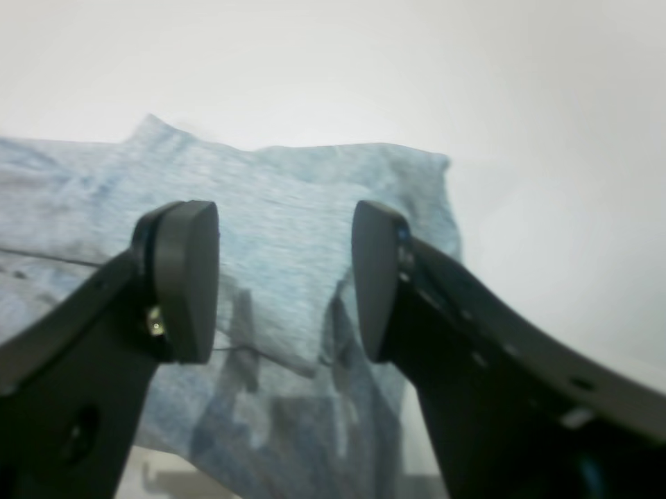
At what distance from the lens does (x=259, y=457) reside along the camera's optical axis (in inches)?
8.51

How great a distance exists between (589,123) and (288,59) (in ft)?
0.659

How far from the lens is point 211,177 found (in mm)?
234

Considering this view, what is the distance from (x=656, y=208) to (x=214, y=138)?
0.936 feet

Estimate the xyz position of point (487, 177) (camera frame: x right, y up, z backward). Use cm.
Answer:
(9.8, 4.6, -25.1)

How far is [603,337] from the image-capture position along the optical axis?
0.241 metres

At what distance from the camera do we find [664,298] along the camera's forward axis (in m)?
0.243

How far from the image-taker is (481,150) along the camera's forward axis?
0.830 feet

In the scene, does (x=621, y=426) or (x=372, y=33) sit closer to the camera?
(x=621, y=426)

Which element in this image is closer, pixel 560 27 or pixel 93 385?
pixel 93 385

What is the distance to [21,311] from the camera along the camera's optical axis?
0.774 feet

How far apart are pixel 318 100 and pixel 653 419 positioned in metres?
0.247

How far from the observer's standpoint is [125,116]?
10.06 inches

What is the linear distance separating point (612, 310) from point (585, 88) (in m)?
0.143

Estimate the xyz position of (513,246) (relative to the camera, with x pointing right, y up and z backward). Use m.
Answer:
(0.112, 0.002, -0.247)

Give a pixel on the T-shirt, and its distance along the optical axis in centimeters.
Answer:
(35,208), 23.2 centimeters

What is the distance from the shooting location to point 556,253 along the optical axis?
0.247m
